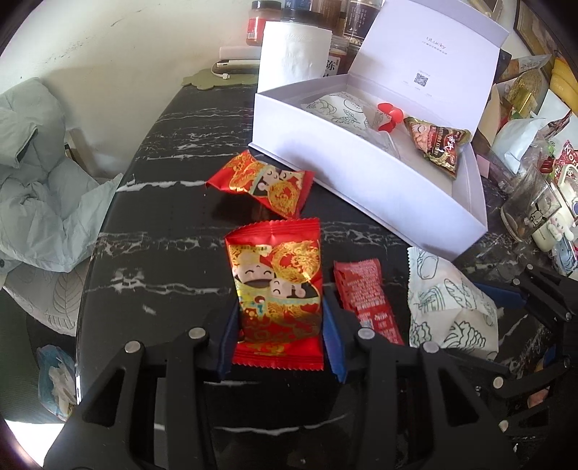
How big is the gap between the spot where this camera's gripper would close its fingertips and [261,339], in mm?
36

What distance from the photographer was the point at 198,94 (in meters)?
0.300

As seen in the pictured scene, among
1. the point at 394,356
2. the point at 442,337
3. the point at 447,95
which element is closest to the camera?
the point at 394,356

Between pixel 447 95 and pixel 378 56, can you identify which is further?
pixel 378 56

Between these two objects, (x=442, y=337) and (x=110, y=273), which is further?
(x=110, y=273)

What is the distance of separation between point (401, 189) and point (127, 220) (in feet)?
0.705

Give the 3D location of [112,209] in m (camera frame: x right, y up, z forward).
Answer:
(-0.150, 0.020, 0.154)

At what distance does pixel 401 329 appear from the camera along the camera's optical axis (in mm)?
126

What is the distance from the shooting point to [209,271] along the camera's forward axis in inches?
5.36

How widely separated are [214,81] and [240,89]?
7.1 cm

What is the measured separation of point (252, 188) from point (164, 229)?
0.237 feet

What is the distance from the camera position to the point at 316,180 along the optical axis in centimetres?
19.2

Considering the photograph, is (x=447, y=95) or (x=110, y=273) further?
(x=447, y=95)

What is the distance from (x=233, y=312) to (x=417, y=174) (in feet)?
0.466

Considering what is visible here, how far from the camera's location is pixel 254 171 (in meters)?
0.153

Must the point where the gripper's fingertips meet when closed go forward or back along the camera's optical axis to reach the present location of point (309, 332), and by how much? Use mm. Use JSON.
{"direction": "back", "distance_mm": 26}

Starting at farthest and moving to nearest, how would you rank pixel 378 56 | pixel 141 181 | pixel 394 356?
pixel 378 56, pixel 141 181, pixel 394 356

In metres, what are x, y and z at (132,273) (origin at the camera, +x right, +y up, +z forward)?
(-0.103, -0.029, 0.126)

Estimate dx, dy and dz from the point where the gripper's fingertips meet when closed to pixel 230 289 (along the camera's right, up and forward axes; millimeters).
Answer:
(-32, 0, 0)

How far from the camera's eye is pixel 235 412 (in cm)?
8.9

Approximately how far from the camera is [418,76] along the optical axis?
23.0 cm

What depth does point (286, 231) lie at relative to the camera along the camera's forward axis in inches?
4.70

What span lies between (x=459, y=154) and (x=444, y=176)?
0.203 ft

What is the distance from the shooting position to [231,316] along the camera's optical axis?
3.59 inches

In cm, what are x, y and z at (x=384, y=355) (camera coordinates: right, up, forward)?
(3.6, -4.4, 6.4)

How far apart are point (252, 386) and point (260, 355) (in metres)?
0.020

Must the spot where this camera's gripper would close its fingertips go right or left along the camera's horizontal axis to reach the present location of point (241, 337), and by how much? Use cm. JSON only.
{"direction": "left", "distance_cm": 2.0}
